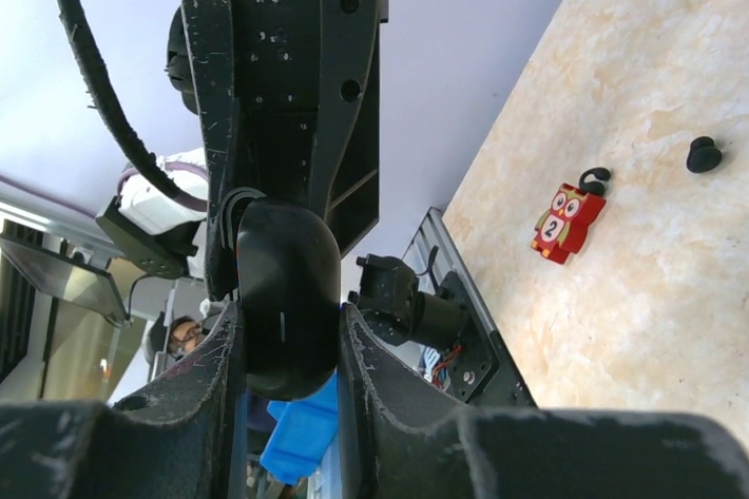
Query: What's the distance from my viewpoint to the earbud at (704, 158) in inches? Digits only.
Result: 12.3
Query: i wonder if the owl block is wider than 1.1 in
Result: Yes.
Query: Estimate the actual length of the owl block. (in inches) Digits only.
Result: 2.7
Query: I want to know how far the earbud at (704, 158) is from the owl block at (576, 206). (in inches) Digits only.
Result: 4.2
